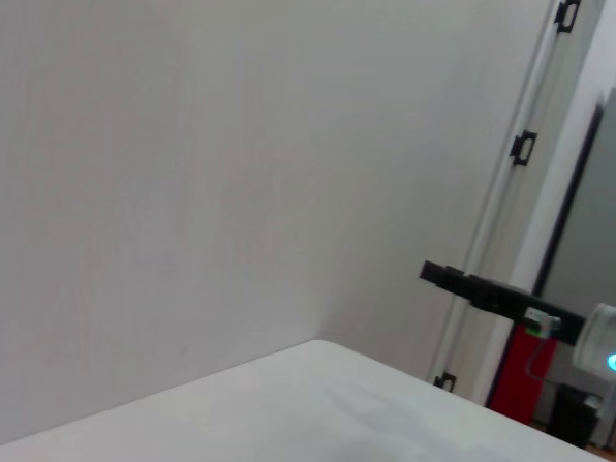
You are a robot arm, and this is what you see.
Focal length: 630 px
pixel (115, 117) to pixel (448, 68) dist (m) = 0.7
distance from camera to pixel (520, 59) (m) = 1.4
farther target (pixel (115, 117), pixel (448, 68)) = pixel (448, 68)
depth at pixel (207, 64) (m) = 0.5
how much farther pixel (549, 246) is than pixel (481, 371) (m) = 0.4
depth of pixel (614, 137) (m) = 2.5
